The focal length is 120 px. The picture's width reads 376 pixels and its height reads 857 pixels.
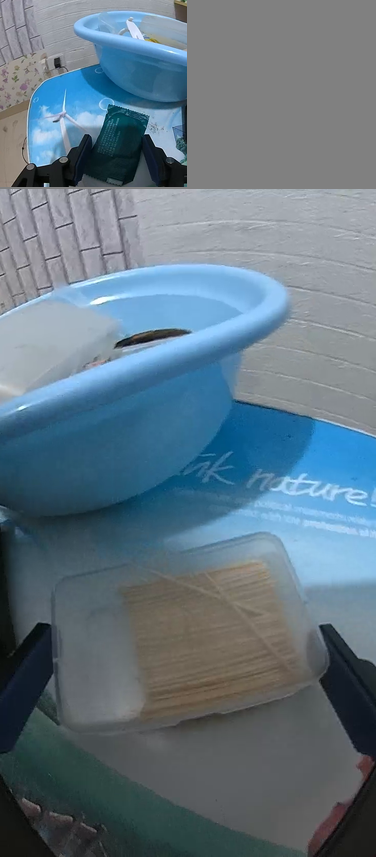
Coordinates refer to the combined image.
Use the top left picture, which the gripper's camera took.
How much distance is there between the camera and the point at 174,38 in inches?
4.36

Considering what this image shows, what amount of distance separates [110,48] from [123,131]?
0.084 meters

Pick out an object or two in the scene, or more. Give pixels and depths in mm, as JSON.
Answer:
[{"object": "dark green foil packet", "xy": [121, 145], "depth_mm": 106}, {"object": "light blue basin", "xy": [153, 70], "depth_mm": 93}]

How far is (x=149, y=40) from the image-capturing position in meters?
0.147

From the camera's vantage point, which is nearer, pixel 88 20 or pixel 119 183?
pixel 119 183

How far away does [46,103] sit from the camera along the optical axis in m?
0.179

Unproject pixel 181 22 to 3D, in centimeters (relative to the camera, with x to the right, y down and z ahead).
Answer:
(10.4, -9.7, 9.8)

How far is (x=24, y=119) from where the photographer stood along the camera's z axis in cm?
85.1

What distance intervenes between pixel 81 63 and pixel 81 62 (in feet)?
0.033

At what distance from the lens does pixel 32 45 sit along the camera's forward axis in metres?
0.603

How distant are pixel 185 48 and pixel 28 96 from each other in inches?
38.60

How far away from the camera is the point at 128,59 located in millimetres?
100

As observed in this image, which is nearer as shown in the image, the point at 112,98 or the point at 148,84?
the point at 148,84

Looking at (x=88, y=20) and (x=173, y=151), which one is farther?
(x=88, y=20)

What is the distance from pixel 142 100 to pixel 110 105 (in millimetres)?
50

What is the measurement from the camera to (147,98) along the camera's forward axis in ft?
0.456

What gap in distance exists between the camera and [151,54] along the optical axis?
66 mm

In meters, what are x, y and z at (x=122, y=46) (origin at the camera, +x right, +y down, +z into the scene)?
(0.019, -0.033, 0.076)
